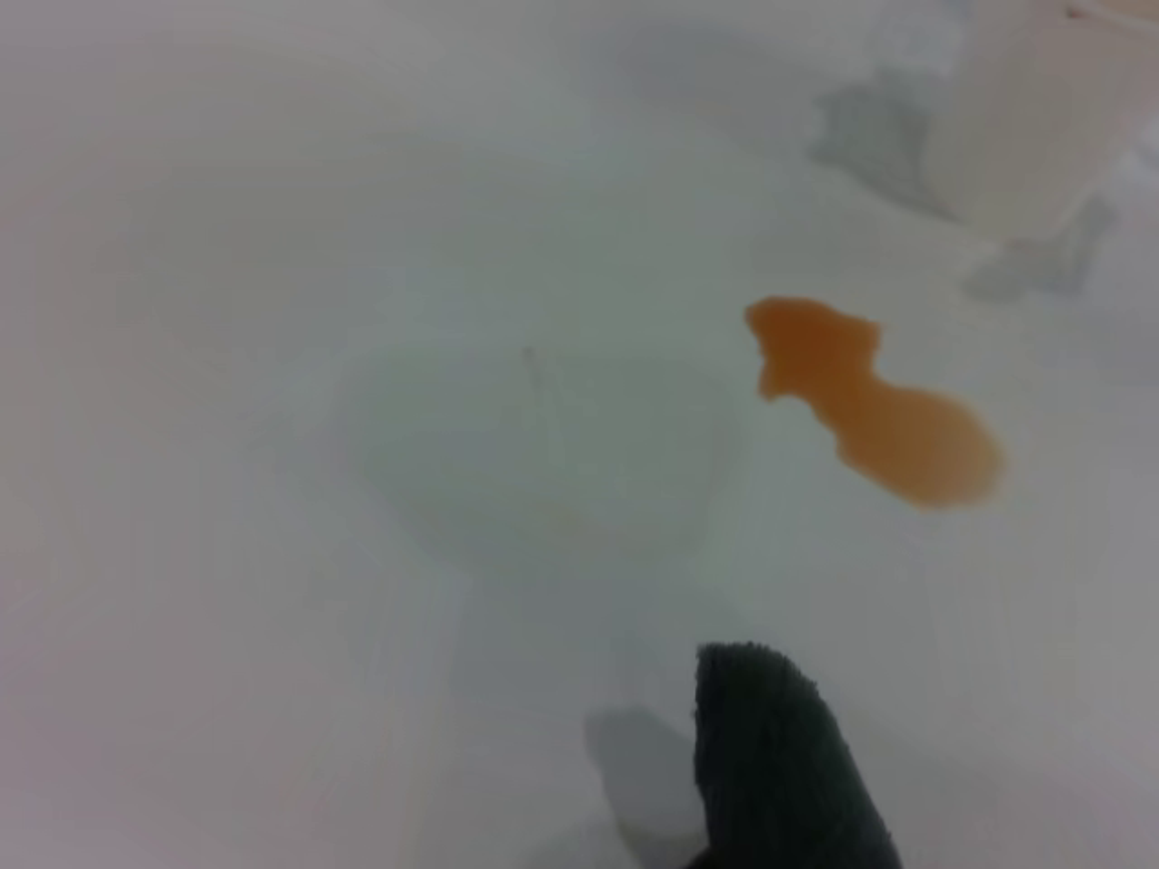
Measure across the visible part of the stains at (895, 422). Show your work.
Actual span: about 8.1 cm
Edge pixels: (752, 305), (985, 495)
Apparent span = sqrt((985 - 752)^2 + (495 - 305)^2) = 301 px
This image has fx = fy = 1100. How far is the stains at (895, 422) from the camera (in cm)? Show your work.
Depth = focal length * actual span / apparent span = 1100 * 8.1 / 301 = 29.6 cm
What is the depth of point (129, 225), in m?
0.294
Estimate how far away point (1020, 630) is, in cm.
26.3
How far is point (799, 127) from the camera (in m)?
0.371
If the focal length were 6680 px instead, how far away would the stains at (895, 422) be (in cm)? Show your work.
Depth = focal length * actual span / apparent span = 6680 * 8.1 / 301 = 179.8 cm
